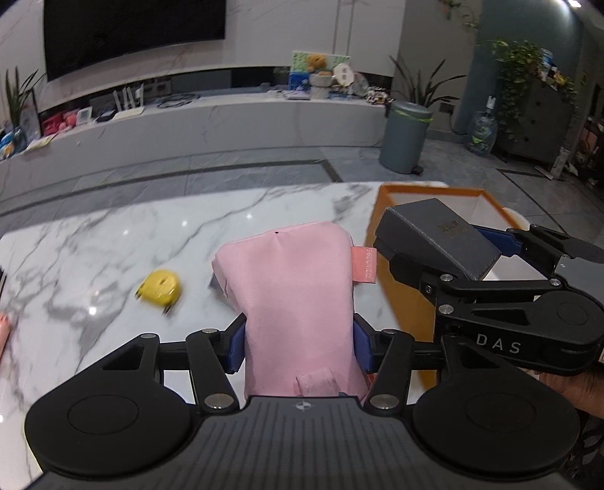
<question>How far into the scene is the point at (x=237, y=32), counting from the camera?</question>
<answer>4.2 ft</answer>
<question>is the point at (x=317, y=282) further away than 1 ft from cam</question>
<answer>no</answer>
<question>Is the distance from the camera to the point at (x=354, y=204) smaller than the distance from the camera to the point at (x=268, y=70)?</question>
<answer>yes</answer>
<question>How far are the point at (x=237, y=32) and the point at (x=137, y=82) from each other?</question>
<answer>2.3 ft</answer>
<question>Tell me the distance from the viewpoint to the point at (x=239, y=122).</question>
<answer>4.8 ft</answer>
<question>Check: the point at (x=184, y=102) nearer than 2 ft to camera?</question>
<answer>no</answer>
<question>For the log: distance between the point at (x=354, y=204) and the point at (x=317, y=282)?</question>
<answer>1.4 ft</answer>
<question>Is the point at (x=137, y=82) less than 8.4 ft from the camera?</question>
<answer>yes</answer>
